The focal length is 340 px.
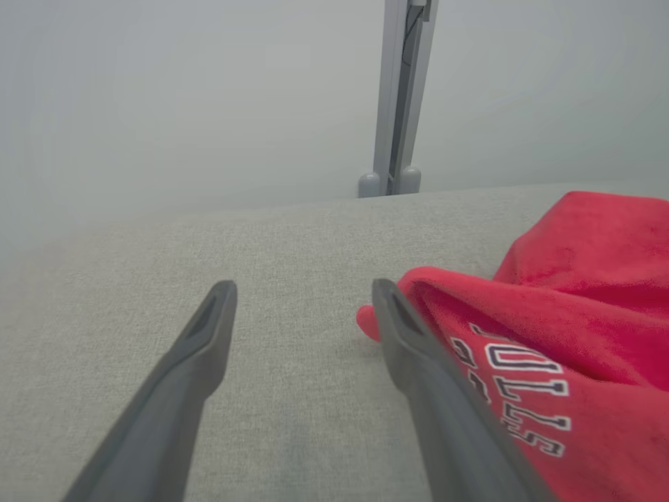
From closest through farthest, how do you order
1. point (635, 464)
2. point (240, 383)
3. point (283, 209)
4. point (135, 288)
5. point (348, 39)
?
point (635, 464) < point (240, 383) < point (135, 288) < point (283, 209) < point (348, 39)

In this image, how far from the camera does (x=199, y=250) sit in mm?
295

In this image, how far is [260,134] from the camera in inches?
22.10

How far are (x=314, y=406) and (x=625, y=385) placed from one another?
0.133 meters

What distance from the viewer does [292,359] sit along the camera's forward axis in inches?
8.20

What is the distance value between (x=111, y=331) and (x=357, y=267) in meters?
0.182

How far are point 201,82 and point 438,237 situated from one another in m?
0.421

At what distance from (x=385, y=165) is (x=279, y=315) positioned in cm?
46.7

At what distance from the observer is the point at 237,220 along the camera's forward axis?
335 mm

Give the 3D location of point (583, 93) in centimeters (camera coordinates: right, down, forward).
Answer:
(40.7, -25.8, 57.3)

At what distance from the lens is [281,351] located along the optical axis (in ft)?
0.696

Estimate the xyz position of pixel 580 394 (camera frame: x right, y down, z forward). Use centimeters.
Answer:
(8.3, 4.9, 12.1)

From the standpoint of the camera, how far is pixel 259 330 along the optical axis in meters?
0.225

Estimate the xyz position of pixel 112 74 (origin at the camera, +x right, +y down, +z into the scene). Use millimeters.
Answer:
(-322, -258, 468)

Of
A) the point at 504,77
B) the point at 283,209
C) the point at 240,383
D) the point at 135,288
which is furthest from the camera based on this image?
the point at 504,77

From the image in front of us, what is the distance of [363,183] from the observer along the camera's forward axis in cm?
64.7

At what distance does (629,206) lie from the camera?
0.159m

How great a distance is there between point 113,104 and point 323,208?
15.94 inches

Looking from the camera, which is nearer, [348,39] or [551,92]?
[348,39]

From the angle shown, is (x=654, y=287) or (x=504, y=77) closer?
(x=654, y=287)

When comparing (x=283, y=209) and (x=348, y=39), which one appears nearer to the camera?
(x=283, y=209)

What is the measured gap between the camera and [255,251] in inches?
11.38

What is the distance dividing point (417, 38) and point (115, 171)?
53.9 cm
